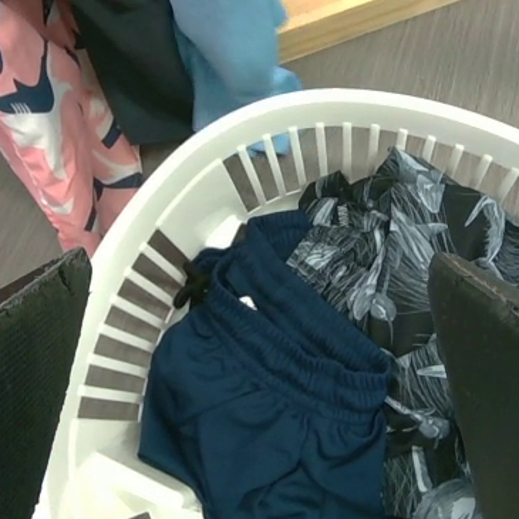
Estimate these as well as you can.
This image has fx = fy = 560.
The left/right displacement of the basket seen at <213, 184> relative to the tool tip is 4.6 cm left.
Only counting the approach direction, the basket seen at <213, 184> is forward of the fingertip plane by 21.8 cm.
